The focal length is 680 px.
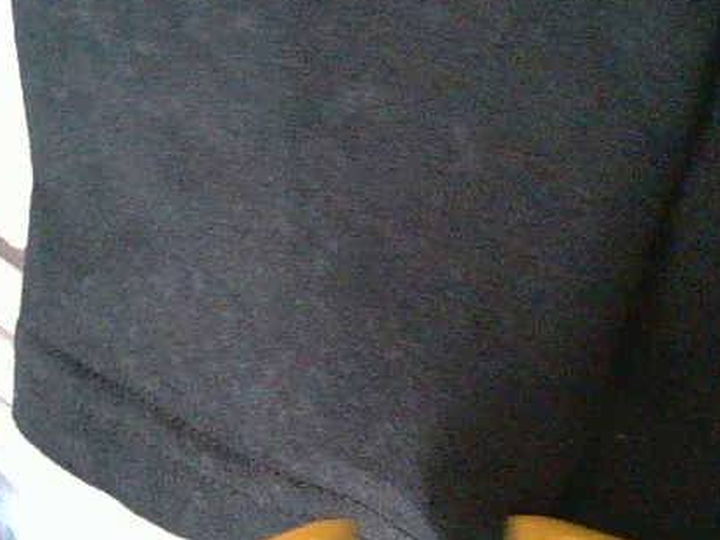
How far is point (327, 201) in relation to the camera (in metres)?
0.091

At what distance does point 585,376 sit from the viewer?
8.0 cm

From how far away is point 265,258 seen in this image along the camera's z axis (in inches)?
3.97

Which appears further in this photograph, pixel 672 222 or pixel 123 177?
pixel 123 177

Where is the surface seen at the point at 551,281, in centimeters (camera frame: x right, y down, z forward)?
(2.2, 0.1, 7.7)

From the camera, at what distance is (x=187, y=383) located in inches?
4.73

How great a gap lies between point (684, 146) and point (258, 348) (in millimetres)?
69

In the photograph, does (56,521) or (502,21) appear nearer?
(502,21)

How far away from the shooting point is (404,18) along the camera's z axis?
7.7 cm

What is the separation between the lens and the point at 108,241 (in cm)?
11.9

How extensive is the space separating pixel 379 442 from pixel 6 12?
10.2 cm

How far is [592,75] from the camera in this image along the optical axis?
6.8 cm

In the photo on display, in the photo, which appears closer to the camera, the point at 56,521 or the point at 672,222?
the point at 672,222

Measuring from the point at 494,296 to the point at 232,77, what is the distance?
0.045 metres

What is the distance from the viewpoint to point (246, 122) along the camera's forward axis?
94mm

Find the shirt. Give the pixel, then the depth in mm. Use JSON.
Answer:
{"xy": [386, 172], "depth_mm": 85}

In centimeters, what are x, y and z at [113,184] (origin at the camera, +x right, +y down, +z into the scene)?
(-4.0, -1.4, 11.4)

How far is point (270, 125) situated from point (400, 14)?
2.4 cm
